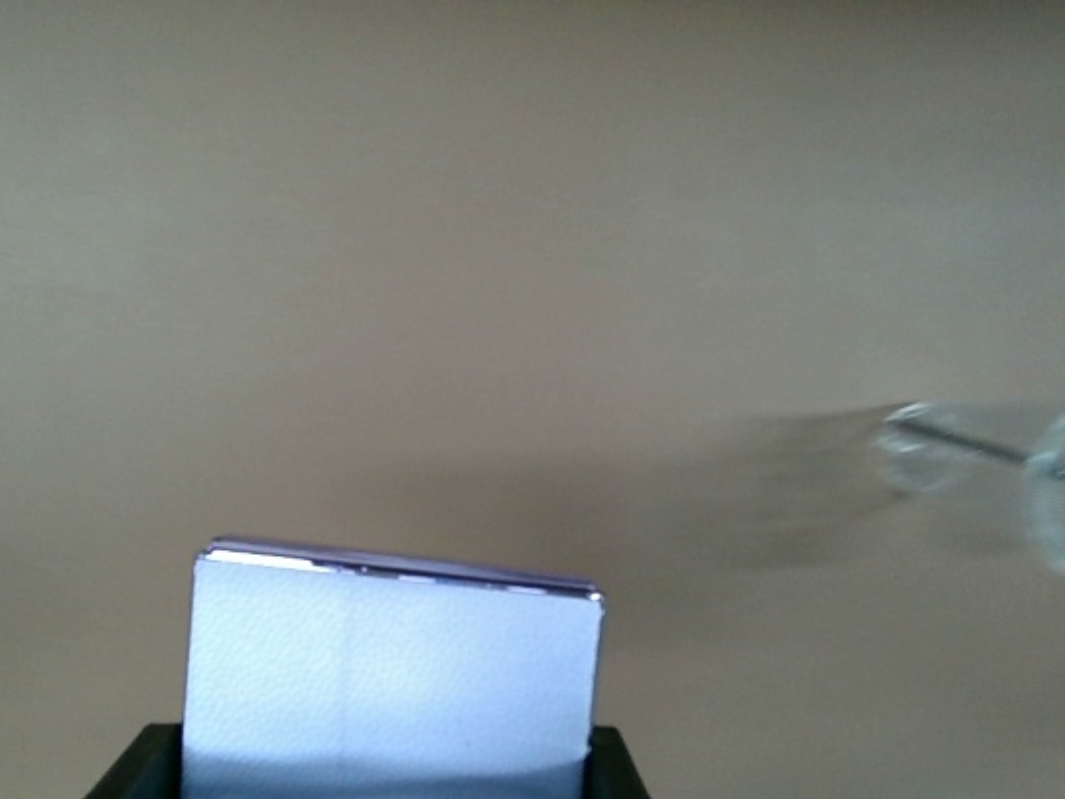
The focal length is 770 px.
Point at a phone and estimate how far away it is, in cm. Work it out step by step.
Pixel: (387, 709)
Endpoints: (184, 740), (581, 768)
Size in the image = sqrt((581 - 184)^2 + (768 - 740)^2) = 398 px
Real size: about 7.1 cm
Distance = focal length * real size / size in the image = 770 * 7.1 / 398 = 13.7 cm
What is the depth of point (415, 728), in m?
0.134
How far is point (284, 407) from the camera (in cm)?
46.1
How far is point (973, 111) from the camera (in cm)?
48.0
